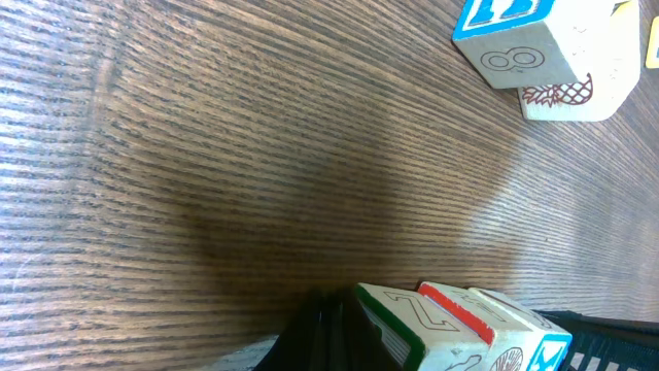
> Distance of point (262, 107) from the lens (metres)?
Around 0.080 metres.
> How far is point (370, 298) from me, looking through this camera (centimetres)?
Around 9.8 centimetres.
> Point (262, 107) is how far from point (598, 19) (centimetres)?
Around 10.4 centimetres.
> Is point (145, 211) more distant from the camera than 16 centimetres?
No.
